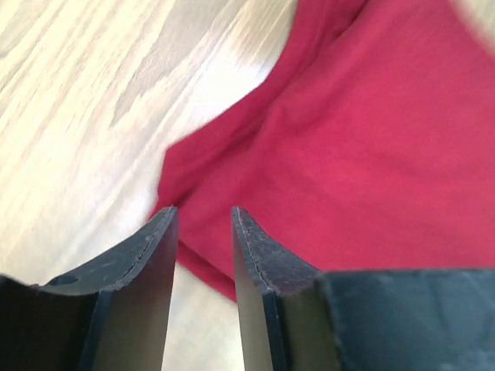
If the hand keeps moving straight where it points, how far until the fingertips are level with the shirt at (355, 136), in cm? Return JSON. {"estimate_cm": 10.1}
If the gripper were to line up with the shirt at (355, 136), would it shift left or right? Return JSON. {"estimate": "right"}
